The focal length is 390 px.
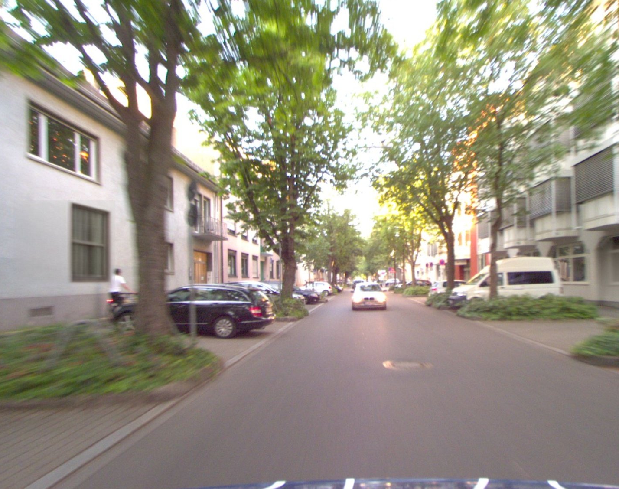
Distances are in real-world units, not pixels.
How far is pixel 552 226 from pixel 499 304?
808 cm

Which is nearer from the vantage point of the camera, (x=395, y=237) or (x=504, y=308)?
(x=504, y=308)

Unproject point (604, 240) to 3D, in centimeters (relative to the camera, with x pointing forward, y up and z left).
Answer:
(1623, 16, -1314)

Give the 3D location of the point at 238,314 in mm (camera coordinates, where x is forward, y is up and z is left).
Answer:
(10689, -1925, 1815)

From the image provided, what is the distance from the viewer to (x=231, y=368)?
7.67 m

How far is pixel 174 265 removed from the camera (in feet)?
66.7

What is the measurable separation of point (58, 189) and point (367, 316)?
1181 centimetres

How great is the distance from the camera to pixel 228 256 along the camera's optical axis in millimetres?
27913

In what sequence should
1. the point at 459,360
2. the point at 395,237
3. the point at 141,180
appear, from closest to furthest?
the point at 141,180
the point at 459,360
the point at 395,237

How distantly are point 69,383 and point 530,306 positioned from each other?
13283 mm

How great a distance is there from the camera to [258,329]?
10.6 m

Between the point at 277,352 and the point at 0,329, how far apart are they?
7182 mm

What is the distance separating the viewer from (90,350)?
19.8 feet

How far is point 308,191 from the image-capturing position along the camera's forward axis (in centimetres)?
1797

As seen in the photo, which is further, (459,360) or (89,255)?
(89,255)

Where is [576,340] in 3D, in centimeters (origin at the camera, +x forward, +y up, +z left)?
(934, -247, -695)

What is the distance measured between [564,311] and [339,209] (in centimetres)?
2873

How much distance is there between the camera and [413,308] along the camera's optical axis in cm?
2123

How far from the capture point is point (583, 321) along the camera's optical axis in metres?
11.9

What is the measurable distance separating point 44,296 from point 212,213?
1399cm

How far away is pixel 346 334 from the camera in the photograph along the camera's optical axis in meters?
11.7

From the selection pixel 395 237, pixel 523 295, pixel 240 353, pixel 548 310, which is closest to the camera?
pixel 240 353

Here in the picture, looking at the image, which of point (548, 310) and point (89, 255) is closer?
point (548, 310)
